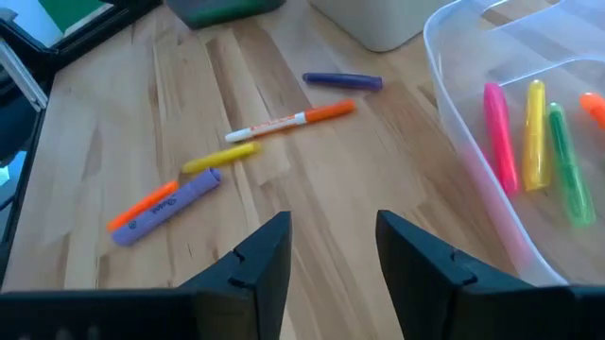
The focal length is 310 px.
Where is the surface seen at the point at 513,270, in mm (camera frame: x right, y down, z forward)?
(122, 59, 181)

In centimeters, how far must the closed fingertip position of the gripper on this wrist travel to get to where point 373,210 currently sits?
12.8

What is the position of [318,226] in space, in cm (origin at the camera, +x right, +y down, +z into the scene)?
(0.8, 4.3, 24.1)

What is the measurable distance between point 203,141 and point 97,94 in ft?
0.933

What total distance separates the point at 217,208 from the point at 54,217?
243 mm

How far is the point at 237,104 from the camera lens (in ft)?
1.149

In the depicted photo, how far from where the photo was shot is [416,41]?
0.298 meters

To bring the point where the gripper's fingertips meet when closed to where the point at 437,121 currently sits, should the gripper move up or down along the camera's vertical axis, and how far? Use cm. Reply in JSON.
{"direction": "up", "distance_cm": 5.8}

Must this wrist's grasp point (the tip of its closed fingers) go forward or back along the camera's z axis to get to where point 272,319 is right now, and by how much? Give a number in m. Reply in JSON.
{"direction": "back", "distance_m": 0.034}

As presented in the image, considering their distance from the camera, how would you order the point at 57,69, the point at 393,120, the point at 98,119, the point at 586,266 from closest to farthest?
1. the point at 586,266
2. the point at 393,120
3. the point at 98,119
4. the point at 57,69

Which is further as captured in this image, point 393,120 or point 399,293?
point 393,120

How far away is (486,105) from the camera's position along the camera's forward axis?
230mm

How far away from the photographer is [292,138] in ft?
0.967

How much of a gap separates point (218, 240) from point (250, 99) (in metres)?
0.162

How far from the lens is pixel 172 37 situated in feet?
1.618

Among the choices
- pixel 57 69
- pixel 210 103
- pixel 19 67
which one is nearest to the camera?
pixel 210 103

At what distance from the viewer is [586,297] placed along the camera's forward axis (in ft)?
0.115

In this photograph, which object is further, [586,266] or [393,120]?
[393,120]

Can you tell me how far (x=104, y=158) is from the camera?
0.395 m

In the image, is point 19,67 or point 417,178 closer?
point 417,178

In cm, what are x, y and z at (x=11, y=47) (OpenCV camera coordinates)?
(-52.5, -21.8, 54.1)

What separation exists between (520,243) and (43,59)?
2.563 ft

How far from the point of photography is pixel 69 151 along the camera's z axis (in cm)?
43.6

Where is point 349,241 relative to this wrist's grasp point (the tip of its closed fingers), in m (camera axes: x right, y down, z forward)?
(0.020, 0.033, 0.117)

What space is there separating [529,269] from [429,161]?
0.309 ft

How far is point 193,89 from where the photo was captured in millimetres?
398

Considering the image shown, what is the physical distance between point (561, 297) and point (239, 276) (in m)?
0.052
